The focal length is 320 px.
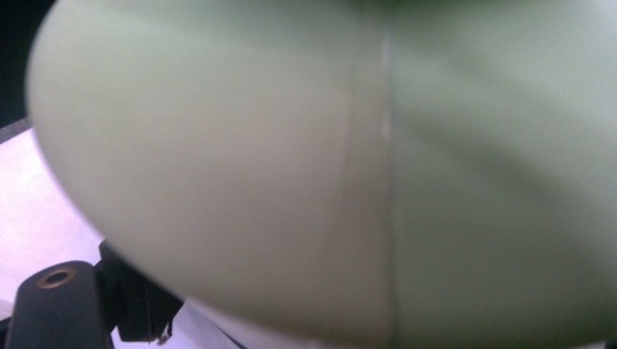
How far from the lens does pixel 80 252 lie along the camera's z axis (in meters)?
0.26

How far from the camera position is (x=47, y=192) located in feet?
0.97

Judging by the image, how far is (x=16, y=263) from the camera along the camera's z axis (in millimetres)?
255

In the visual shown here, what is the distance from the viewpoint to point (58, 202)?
0.29 m

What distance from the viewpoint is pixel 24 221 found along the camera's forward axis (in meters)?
0.28

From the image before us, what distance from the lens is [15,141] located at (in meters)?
0.33

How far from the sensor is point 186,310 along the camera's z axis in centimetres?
23.8

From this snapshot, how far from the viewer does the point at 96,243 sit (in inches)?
10.53

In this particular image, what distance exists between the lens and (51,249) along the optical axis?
0.26 meters
